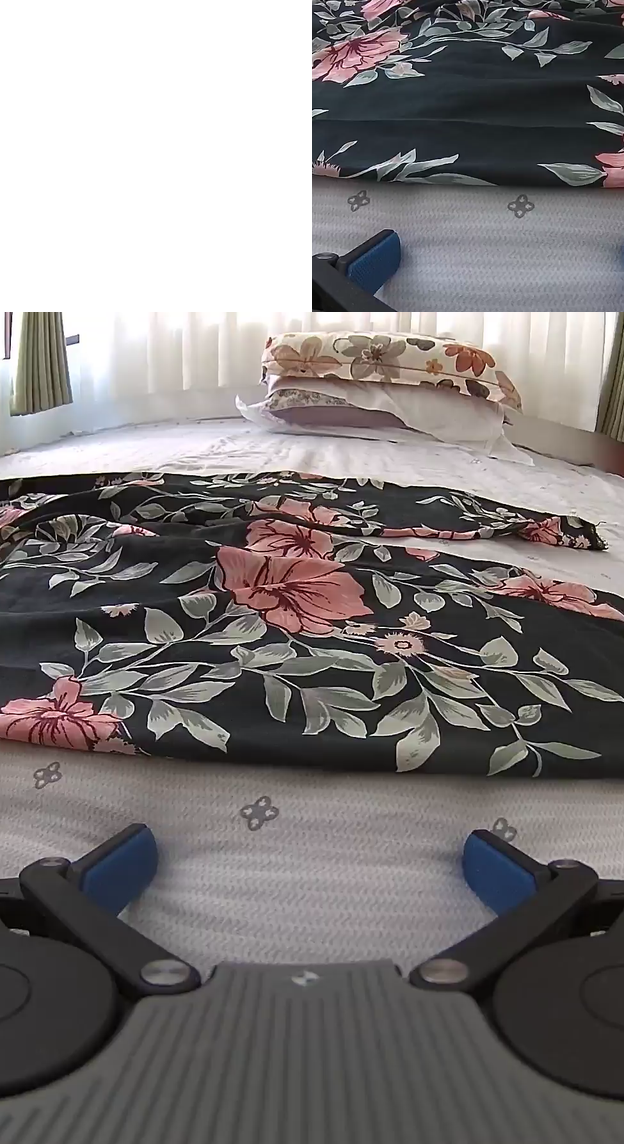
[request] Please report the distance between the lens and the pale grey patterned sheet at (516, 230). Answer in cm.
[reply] roughly 14.9 cm
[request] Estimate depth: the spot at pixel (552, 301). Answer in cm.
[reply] roughly 12.3 cm
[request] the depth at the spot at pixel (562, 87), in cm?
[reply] roughly 22.0 cm
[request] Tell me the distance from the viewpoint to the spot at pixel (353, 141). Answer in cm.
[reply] roughly 20.4 cm
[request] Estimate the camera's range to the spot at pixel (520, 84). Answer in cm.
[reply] roughly 22.4 cm
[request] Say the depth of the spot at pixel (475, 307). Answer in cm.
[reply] roughly 12.5 cm
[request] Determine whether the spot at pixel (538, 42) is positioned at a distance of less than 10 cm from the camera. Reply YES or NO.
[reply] NO
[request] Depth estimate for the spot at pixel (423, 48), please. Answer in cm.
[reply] roughly 29.8 cm
